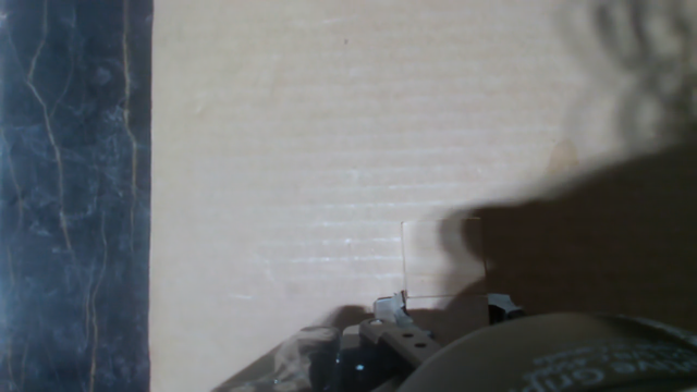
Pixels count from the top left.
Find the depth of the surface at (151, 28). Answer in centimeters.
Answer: 24.4
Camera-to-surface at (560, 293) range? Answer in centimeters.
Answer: 21.6
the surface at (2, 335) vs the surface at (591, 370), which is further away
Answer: surface at (2, 335)
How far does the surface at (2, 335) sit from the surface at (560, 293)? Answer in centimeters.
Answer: 25.9
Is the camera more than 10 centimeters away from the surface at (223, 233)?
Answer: yes
